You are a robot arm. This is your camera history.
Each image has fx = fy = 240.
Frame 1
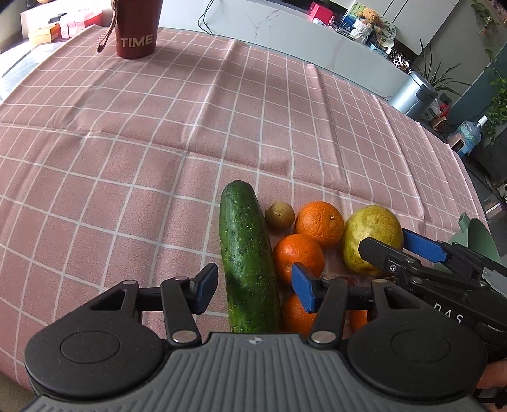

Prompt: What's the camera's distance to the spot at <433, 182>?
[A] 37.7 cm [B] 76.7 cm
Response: [A] 37.7 cm

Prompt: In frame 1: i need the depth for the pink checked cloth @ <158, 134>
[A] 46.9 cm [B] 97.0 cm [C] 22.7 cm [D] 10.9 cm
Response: [C] 22.7 cm

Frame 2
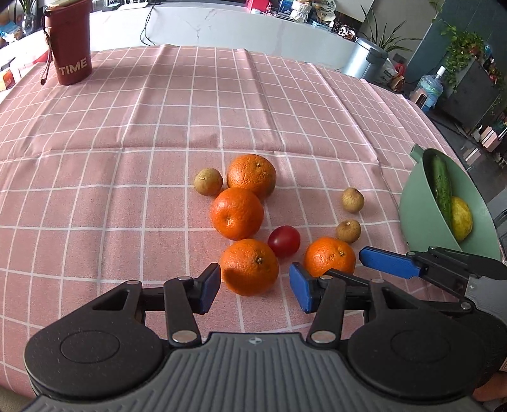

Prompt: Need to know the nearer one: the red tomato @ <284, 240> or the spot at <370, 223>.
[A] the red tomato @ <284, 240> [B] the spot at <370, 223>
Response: [A] the red tomato @ <284, 240>

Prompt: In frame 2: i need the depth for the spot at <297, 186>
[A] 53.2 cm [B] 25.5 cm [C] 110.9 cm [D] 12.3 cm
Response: [B] 25.5 cm

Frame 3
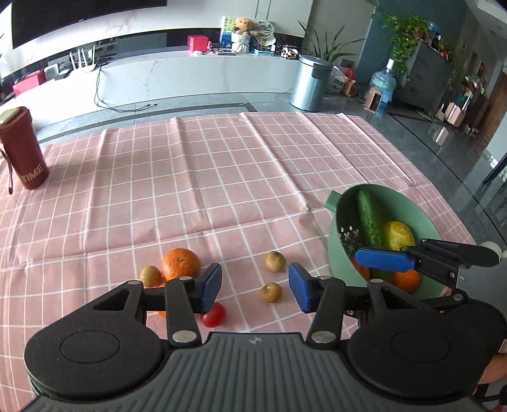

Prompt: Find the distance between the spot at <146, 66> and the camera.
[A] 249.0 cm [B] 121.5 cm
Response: [B] 121.5 cm

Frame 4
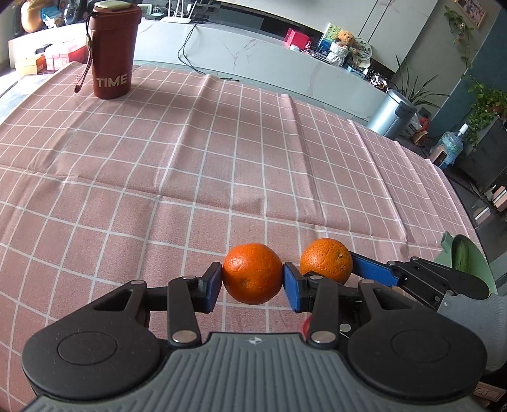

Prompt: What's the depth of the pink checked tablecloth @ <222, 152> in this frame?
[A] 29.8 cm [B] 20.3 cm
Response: [A] 29.8 cm

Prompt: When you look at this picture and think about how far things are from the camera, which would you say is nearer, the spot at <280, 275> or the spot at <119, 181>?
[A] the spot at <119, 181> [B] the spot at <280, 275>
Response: [B] the spot at <280, 275>

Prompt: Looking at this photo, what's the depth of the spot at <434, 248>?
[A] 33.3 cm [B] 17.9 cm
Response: [A] 33.3 cm

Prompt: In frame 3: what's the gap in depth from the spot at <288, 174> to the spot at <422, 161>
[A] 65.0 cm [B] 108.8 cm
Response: [B] 108.8 cm

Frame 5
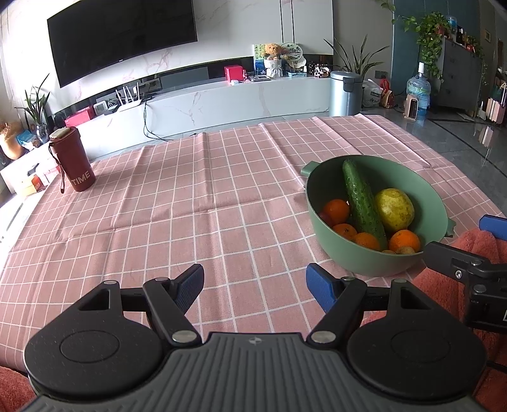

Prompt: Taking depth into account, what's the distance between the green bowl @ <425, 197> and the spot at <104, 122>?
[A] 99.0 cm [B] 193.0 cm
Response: [B] 193.0 cm

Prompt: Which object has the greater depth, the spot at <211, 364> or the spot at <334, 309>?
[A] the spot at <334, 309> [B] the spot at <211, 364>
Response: [A] the spot at <334, 309>

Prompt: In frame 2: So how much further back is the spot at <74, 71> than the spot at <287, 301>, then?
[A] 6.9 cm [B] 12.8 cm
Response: [A] 6.9 cm

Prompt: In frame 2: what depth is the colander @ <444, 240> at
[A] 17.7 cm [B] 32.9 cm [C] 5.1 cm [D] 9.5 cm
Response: [A] 17.7 cm

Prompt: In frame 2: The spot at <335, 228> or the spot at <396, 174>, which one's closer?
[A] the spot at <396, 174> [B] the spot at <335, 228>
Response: [B] the spot at <335, 228>

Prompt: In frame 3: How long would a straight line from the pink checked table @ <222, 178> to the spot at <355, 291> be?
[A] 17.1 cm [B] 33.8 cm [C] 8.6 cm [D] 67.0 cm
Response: [B] 33.8 cm

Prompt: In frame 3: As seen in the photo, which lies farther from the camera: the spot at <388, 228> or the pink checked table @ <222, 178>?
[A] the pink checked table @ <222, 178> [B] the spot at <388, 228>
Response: [A] the pink checked table @ <222, 178>

